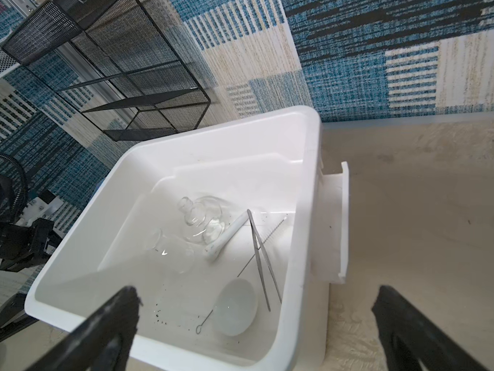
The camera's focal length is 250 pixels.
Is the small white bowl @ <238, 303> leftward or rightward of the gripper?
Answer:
Left, that's it.
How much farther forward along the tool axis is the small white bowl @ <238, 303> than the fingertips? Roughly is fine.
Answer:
I'd say 16cm.
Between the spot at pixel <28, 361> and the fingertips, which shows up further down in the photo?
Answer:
The spot at pixel <28, 361> is further down in the photo.
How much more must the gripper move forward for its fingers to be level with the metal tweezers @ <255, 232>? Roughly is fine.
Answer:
Looks like 25cm.
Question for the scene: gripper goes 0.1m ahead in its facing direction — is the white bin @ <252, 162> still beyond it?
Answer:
Yes.
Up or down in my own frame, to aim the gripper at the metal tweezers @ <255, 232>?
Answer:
Shift down.
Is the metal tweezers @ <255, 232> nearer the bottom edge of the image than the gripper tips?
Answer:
No.
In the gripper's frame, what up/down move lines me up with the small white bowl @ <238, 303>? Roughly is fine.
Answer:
It's 23cm down.
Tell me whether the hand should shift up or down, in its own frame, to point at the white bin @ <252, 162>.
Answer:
It's down.
